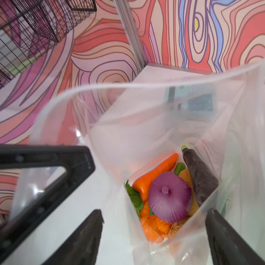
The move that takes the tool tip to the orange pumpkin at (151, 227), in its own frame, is 0 cm left, 17 cm down and 10 cm forward.
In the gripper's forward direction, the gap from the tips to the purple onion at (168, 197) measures 10 cm.
